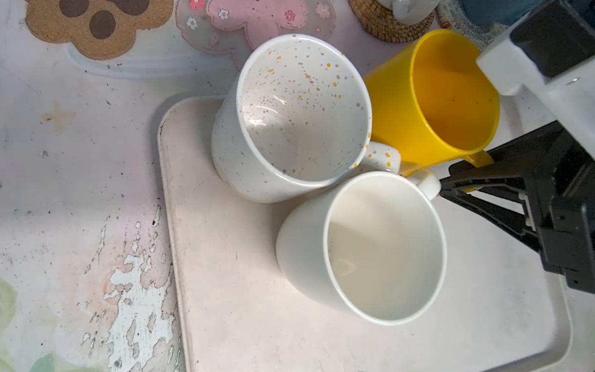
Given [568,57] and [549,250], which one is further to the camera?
[549,250]

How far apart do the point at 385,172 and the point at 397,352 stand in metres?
0.180

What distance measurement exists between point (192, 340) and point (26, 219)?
149 millimetres

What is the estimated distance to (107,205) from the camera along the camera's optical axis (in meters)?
0.228

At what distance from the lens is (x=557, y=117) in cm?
20.3

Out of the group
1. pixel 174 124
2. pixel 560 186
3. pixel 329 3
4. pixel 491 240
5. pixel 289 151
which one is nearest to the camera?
pixel 560 186

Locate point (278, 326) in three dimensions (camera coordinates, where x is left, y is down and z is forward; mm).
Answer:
(18, 108, 272)

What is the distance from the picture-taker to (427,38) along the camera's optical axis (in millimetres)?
247

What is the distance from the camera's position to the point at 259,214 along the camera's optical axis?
279mm

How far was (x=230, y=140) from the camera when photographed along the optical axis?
0.666ft

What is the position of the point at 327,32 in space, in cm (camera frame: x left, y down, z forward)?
(-2.6, -14.0, 33.9)

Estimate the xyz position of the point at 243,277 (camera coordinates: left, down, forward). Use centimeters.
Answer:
(4.6, 7.0, 26.5)

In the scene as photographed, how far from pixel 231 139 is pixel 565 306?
38.5 cm

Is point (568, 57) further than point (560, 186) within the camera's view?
No

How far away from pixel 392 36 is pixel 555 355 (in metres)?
0.337

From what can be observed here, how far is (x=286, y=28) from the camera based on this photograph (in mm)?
319

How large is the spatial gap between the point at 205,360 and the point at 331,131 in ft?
0.612

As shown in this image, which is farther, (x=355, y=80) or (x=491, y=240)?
(x=491, y=240)

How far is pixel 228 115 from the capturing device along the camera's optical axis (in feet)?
0.650

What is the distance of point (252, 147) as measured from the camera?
18.6 cm

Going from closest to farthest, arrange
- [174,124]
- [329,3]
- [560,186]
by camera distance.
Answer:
1. [560,186]
2. [174,124]
3. [329,3]

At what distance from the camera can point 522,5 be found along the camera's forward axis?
14.55 inches

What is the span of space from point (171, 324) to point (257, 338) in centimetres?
7.0
